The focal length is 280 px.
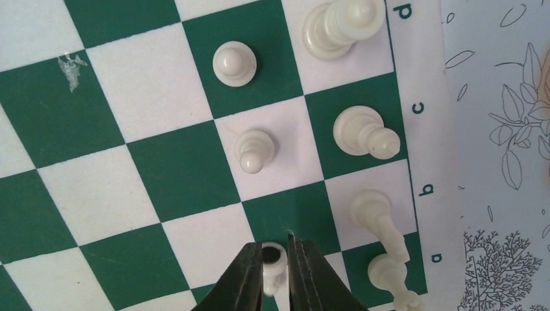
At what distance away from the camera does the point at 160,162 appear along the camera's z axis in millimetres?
114

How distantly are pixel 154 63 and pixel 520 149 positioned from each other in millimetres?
159

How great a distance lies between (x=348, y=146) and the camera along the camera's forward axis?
110 mm

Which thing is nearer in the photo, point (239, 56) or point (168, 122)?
point (239, 56)

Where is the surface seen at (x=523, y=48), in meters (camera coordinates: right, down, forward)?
(0.099, -0.044, 0.111)

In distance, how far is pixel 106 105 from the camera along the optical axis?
107 mm

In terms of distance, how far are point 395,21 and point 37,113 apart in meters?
0.141

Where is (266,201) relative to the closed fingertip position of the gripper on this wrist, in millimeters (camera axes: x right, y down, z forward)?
(-6, -15, 26)

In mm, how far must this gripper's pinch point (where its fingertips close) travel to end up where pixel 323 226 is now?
37

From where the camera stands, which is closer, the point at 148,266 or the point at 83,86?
the point at 83,86

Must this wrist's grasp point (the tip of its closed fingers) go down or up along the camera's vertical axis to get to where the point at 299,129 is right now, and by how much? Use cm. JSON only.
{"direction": "up", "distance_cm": 4.5}

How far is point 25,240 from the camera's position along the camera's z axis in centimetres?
12.0

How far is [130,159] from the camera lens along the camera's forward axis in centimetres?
11.3

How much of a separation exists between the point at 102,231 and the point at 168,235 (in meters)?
0.029

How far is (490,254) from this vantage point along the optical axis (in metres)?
0.137

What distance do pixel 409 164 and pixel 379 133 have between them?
4.5 cm

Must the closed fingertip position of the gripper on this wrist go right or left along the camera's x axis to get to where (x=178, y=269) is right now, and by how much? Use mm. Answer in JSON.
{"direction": "left", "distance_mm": 47}

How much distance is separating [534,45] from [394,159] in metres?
0.070

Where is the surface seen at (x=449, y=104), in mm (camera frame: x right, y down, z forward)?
(72, -22, 114)

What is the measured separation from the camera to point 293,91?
110 mm

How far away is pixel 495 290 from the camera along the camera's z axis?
14.4 centimetres

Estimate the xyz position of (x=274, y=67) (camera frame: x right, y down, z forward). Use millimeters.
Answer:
(-1, -35, 107)

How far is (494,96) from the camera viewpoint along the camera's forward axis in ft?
0.379

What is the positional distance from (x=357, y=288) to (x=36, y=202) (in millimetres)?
150

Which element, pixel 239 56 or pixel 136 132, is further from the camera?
pixel 136 132
